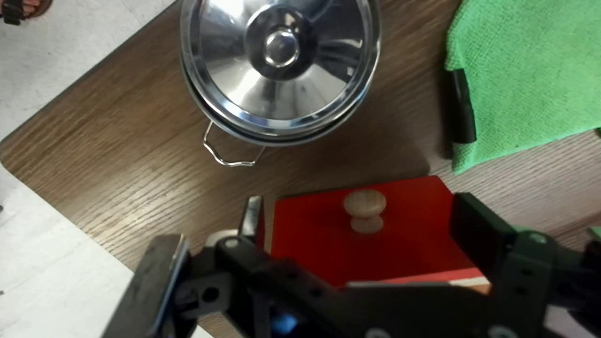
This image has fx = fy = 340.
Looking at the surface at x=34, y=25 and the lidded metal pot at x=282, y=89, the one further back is the surface at x=34, y=25.
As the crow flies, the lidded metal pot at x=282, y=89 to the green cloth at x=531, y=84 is 0.143 m.
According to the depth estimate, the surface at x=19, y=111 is 1.037 m from the camera.
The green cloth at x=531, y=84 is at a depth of 0.198 m.
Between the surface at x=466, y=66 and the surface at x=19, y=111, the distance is 1.270 m.
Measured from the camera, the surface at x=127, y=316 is 0.082 m away.
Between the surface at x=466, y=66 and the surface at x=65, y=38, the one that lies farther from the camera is the surface at x=65, y=38.
